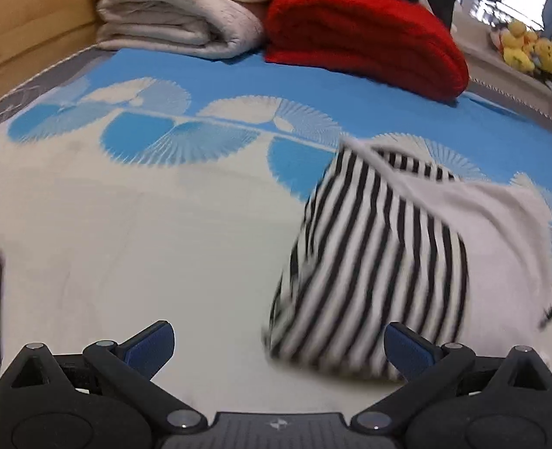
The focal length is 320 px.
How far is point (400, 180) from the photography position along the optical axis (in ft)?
1.072

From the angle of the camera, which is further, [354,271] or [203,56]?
[203,56]

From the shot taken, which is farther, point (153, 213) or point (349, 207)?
point (153, 213)

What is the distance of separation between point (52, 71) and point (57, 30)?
5.68 inches

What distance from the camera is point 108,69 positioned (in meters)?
0.717

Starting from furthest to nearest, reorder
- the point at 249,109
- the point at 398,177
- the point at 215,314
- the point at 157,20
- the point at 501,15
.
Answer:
the point at 501,15 → the point at 157,20 → the point at 249,109 → the point at 398,177 → the point at 215,314

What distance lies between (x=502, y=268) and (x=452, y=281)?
0.238ft

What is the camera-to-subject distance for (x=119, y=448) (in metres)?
0.044

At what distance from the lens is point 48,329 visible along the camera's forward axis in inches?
9.76

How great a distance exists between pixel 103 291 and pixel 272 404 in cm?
19.6

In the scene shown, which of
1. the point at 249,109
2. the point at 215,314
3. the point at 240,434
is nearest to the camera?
the point at 240,434

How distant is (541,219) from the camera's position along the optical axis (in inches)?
11.57

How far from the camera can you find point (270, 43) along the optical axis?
84.8 centimetres

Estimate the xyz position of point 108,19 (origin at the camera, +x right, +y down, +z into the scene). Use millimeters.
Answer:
(-539, -673, 789)

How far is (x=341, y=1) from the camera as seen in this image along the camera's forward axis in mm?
654

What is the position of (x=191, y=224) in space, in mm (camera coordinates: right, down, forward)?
(-97, -1, 363)

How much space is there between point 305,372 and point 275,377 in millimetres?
26

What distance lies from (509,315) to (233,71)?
75.9 centimetres

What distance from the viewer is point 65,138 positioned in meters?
0.478

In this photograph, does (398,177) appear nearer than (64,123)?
Yes

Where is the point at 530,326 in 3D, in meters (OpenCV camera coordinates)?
(0.252, 0.096, 0.235)

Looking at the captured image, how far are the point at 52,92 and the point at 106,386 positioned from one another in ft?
2.785

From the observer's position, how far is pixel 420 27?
2.133ft
